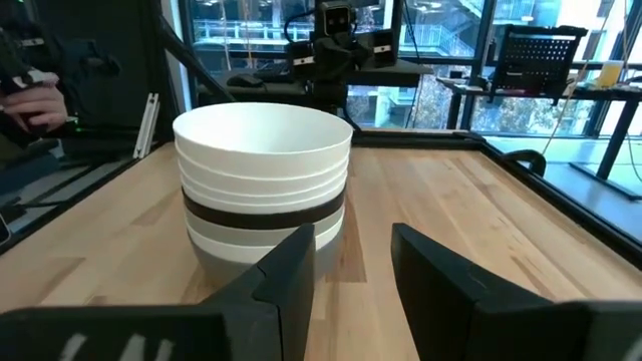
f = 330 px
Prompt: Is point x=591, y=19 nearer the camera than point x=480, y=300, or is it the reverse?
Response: Point x=480, y=300

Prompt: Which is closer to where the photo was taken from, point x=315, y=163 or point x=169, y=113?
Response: Point x=315, y=163

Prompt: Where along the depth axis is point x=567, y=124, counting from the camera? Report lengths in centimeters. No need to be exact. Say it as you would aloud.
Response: Three hundred seventy-two centimetres

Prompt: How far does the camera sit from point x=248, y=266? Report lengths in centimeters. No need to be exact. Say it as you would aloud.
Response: Twenty-seven centimetres

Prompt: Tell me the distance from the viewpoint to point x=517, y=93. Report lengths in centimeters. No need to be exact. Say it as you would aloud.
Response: Two hundred twenty-nine centimetres

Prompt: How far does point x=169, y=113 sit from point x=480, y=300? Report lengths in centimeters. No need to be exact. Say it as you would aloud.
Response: Seventy-nine centimetres

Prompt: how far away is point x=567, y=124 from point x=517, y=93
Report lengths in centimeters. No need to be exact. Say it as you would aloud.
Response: Two hundred two centimetres

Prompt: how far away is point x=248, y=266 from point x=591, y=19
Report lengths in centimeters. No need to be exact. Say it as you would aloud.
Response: Four hundred fifty centimetres

